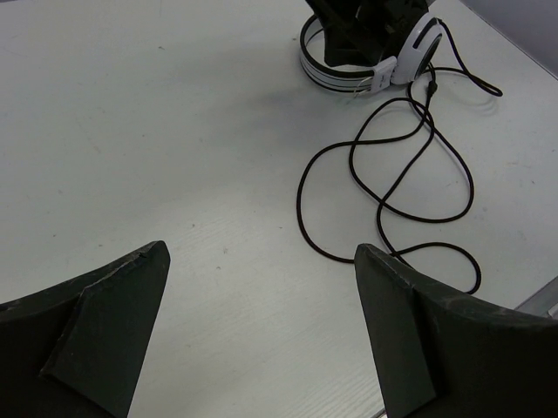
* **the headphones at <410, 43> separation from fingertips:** 42 centimeters
